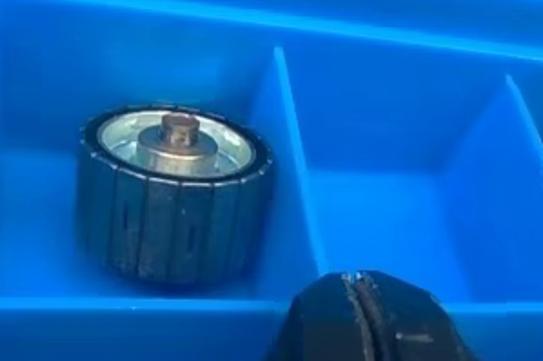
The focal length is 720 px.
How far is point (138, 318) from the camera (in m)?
0.098
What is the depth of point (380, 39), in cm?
13.3
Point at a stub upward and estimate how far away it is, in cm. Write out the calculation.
Pixel: (175, 196)
Endpoints: (78, 195), (267, 195)
Size in pixels = 267 - 78 = 189 px
True size ~ 3.2 cm
Distance from the camera = focal length * true size / size in pixels = 720 * 3.2 / 189 = 12.2 cm
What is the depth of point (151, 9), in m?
0.120
